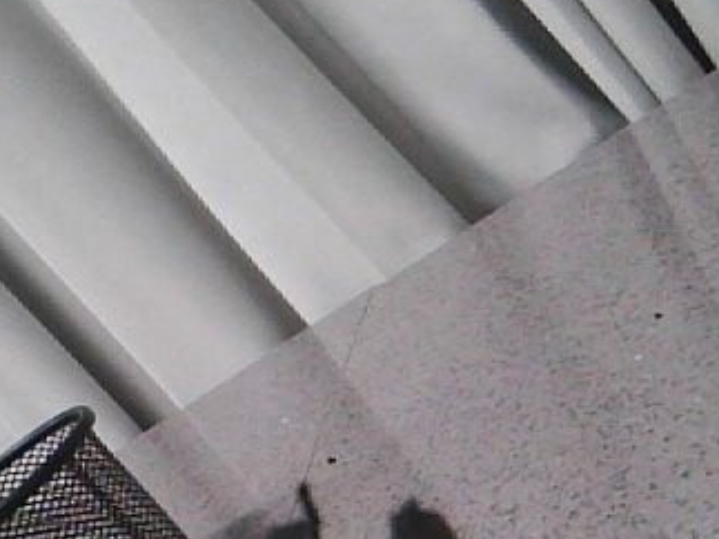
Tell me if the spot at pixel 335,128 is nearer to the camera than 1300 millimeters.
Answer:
yes
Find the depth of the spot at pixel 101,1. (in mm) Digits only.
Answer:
658
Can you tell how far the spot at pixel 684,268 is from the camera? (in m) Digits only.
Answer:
0.423
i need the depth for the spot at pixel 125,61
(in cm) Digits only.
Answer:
67.7
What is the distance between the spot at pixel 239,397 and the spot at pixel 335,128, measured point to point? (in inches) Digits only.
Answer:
7.0
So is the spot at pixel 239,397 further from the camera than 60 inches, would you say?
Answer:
no
